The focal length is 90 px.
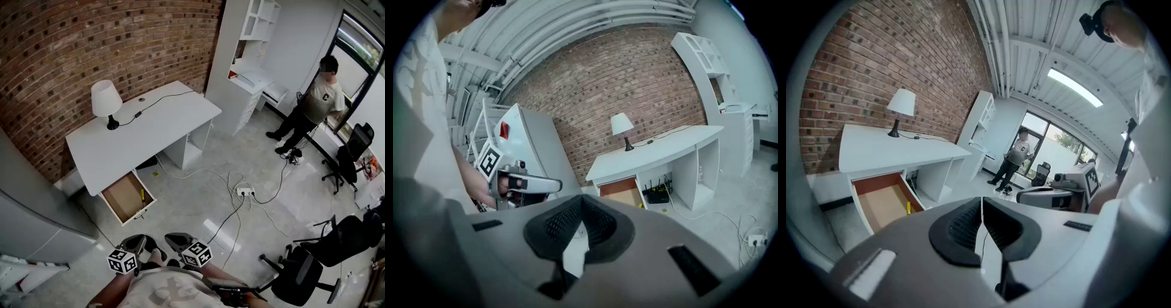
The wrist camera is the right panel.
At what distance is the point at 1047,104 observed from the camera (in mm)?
2311

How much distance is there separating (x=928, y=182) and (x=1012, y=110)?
2.989 metres

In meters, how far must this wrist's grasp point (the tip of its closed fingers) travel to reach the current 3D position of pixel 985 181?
2.315

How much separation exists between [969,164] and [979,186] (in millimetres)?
543

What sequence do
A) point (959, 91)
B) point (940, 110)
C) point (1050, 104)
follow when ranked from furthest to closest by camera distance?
point (1050, 104) > point (959, 91) > point (940, 110)

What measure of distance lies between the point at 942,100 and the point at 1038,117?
311.9 cm

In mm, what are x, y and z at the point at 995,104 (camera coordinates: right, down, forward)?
(540, -1656, 2824)

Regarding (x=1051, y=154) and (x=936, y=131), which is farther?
(x=1051, y=154)

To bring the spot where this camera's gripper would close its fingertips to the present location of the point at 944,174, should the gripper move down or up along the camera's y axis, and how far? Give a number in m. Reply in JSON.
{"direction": "down", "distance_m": 0.180}

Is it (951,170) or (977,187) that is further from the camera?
(977,187)

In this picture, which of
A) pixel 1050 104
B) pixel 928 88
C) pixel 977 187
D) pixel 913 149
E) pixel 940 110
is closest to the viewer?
pixel 913 149

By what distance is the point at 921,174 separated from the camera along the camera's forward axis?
1.109 meters

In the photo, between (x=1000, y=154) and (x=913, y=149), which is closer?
(x=913, y=149)

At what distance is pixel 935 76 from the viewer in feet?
2.634

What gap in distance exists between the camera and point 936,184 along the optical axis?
3.382ft

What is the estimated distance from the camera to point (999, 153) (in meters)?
2.883

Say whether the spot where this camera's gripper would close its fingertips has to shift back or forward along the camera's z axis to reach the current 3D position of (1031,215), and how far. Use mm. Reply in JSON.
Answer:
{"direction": "back", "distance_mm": 54}

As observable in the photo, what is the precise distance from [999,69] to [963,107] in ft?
3.920

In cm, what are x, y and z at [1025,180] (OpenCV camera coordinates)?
(151.0, 88.5, 278.1)

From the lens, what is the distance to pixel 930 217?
0.056m

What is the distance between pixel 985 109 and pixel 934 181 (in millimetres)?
1579

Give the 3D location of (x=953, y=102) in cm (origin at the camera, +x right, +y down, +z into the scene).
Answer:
(-41.0, -81.6, 130.0)

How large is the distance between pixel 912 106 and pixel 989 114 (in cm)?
192.0

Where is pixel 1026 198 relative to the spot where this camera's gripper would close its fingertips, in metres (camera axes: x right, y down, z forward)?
(0.077, 0.029, 0.035)

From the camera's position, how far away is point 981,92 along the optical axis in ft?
5.627

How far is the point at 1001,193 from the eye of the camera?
200.6 cm

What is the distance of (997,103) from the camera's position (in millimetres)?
2815
